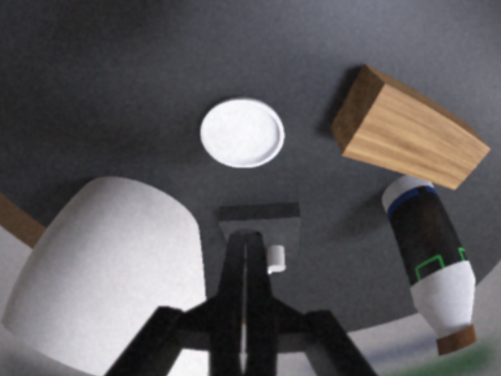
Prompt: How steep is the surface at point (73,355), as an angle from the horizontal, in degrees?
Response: 88

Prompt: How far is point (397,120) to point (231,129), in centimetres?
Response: 9.7

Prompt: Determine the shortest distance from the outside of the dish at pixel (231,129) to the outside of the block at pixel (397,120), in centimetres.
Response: 3.1

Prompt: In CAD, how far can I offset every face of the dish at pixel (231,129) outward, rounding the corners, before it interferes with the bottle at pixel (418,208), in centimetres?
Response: 11.0

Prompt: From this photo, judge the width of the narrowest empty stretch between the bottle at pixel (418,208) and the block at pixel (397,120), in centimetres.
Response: 1.3

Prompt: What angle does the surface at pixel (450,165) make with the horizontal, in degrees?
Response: 0

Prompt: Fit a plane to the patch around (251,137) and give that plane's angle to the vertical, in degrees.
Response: 90

